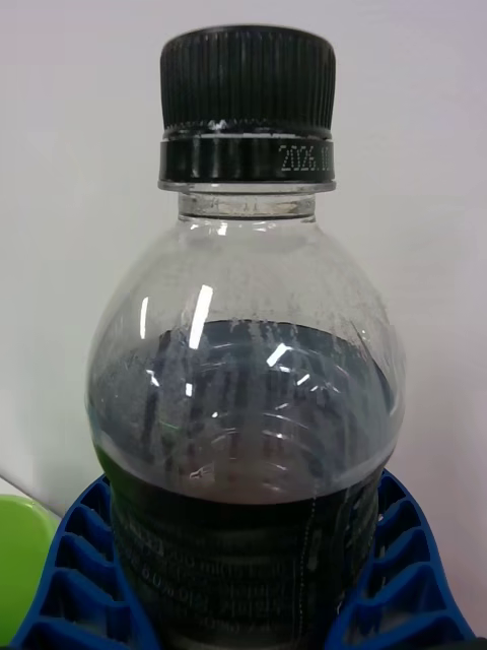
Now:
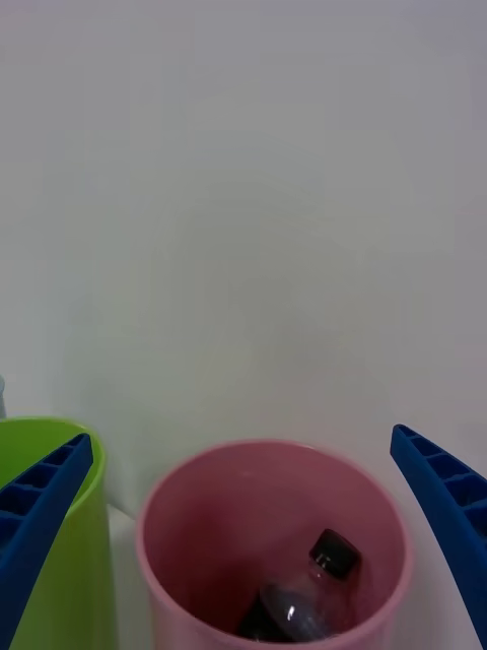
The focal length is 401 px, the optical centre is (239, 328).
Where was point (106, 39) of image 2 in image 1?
out of view
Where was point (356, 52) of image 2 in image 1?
out of view
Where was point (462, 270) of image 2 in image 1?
out of view
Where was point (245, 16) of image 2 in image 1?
out of view
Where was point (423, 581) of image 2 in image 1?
out of view
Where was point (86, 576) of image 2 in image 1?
out of view
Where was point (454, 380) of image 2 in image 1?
out of view
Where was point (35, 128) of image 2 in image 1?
out of view
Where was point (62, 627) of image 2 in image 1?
out of view
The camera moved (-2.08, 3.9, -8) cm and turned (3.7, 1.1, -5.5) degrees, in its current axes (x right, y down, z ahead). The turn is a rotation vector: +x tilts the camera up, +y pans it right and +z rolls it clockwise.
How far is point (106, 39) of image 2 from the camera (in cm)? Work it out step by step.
Same point in image 1: out of view, so can't triangulate
Depth by eye ≈ 35.5 cm
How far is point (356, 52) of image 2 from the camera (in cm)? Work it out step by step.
Same point in image 1: out of view, so can't triangulate
Depth by eye ≈ 25.3 cm
